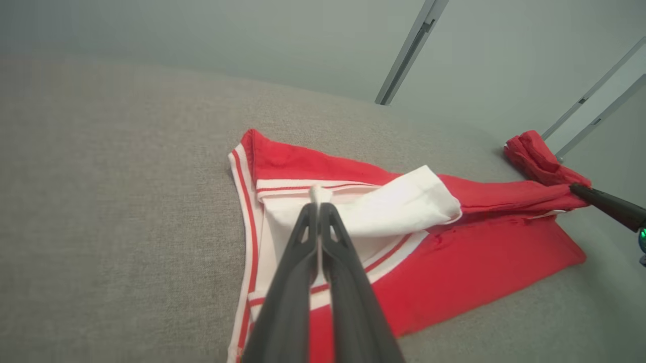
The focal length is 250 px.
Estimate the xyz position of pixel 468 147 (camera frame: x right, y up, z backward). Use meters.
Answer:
(0.263, 0.053, -0.445)

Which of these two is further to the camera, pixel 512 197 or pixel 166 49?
pixel 166 49

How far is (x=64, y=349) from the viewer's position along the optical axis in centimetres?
11.0

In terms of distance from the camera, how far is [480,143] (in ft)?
1.621

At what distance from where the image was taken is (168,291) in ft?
0.462

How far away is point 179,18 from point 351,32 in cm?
38.9

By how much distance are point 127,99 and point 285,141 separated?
0.539 feet

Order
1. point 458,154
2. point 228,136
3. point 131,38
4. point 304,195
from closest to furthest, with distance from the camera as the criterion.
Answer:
point 304,195 → point 228,136 → point 458,154 → point 131,38

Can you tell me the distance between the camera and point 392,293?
0.185m

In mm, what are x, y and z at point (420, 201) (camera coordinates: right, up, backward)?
(68, -17, -171)

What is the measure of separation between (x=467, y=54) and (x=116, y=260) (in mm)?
960

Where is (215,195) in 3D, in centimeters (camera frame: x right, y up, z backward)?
(-8.2, -1.4, -19.4)

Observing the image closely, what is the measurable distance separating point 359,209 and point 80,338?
157 mm

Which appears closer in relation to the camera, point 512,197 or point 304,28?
point 512,197

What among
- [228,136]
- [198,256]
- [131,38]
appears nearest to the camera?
[198,256]

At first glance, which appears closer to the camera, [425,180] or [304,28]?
[425,180]

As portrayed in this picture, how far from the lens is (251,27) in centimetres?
55.1

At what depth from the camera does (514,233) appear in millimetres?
288

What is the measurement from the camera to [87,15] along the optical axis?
17.44 inches

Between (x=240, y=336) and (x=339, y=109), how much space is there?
320 millimetres

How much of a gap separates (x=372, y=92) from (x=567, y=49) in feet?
2.416

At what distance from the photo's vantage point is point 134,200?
0.170m

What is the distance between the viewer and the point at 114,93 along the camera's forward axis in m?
0.248
